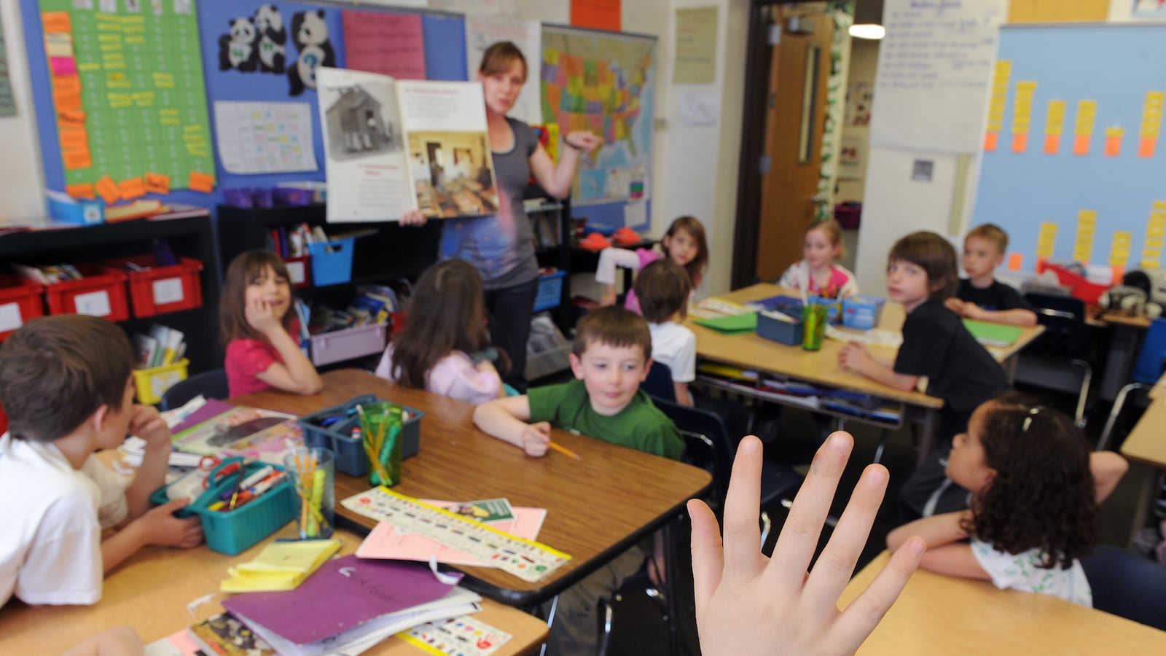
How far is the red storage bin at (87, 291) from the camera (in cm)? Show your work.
Endpoints: (45, 294), (127, 294)
Real size ≈ 28.4 cm
Apparent size = 127 − 45 = 82 px
Focal length ≈ 810 px
Depth = focal length × real size / apparent size = 810 × 28.4 / 82 = 280.5 cm
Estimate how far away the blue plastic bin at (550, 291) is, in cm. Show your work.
Endpoints: (554, 271), (547, 310)
Real size ≈ 22.7 cm
Apparent size = √((554 − 547)² + (310 − 271)²) = 40 px
Depth = focal length × real size / apparent size = 810 × 22.7 / 40 = 459.7 cm
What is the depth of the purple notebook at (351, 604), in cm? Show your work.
Endpoints: (223, 606), (452, 586)
Real size ≈ 34.4 cm
Apparent size = √((452 − 223)² + (606 − 586)²) = 230 px
Depth = focal length × real size / apparent size = 810 × 34.4 / 230 = 121.1 cm
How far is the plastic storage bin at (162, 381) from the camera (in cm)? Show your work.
Endpoints: (136, 388), (188, 375)
Real size ≈ 20.3 cm
Apparent size = √((188 − 136)² + (388 − 375)²) = 54 px
Depth = focal length × real size / apparent size = 810 × 20.3 / 54 = 304.5 cm
